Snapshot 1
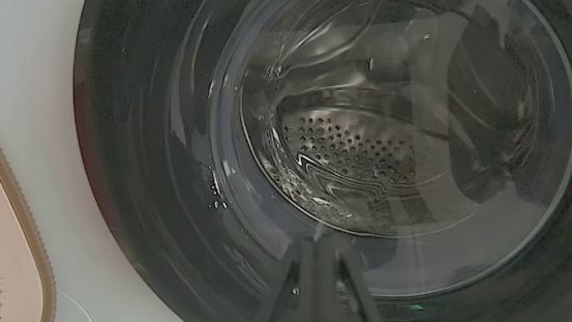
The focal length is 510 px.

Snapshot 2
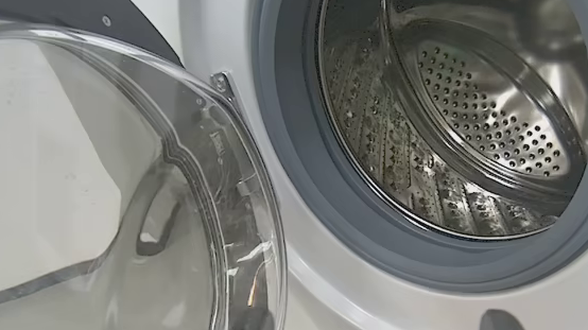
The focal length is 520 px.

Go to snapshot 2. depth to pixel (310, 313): 54.6 cm
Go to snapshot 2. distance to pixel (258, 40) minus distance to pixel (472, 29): -18.8 cm
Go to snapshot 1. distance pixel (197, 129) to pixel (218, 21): 8.8 cm
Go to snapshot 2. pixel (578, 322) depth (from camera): 35.6 cm
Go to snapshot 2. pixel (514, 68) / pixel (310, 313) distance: 39.0 cm
